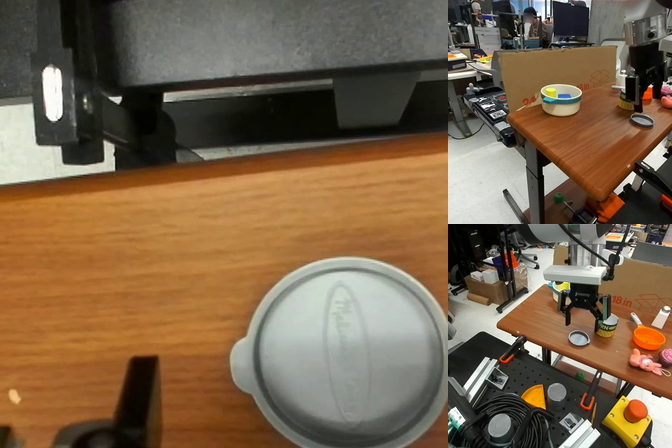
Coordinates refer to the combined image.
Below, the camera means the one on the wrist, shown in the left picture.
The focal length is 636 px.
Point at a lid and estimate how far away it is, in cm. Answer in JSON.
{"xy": [351, 357], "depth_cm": 20.4}
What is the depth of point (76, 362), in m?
0.231
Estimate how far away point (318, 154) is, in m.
0.204
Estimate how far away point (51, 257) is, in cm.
22.8
